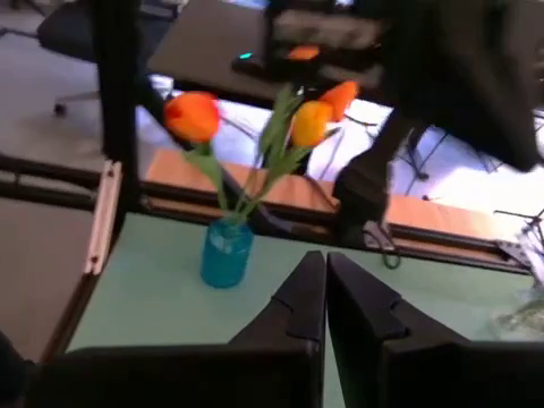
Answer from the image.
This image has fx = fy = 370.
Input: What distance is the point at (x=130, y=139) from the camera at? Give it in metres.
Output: 0.487 metres
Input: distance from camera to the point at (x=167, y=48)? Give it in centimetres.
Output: 88.7 centimetres
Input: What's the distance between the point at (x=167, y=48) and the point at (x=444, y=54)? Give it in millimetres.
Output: 865 millimetres
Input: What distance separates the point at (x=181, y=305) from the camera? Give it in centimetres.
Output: 49.2 centimetres
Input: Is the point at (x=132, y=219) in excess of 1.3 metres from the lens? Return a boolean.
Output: False
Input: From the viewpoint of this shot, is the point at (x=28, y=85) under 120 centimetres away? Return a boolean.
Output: False
